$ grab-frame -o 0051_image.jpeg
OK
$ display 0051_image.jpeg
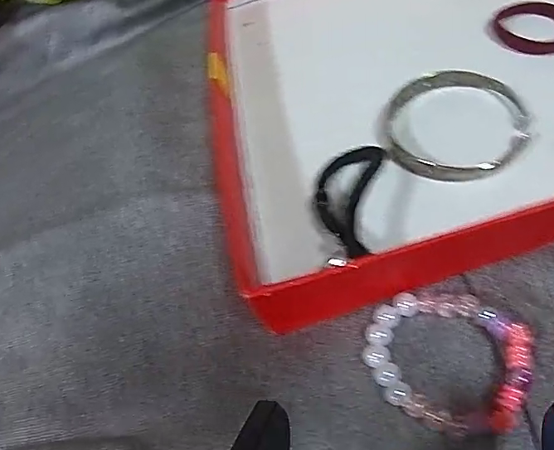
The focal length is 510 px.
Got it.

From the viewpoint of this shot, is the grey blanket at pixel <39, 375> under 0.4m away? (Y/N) Y
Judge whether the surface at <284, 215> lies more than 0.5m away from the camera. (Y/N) N
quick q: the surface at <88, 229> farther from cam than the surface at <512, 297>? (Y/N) Y
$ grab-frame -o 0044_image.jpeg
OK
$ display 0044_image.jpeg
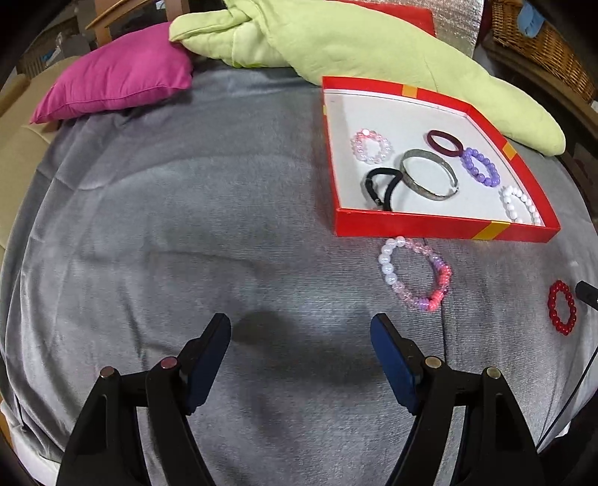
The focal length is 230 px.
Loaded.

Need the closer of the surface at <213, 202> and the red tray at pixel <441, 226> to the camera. The red tray at pixel <441, 226>
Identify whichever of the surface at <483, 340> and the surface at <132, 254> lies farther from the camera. The surface at <132, 254>
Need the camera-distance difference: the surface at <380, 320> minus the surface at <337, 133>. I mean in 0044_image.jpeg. -0.121m
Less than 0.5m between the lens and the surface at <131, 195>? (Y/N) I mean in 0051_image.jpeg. Y
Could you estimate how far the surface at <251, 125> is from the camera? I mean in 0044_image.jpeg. 0.245m
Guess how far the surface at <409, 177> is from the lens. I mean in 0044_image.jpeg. 0.175m
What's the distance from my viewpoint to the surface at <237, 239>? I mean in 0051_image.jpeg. 0.179m
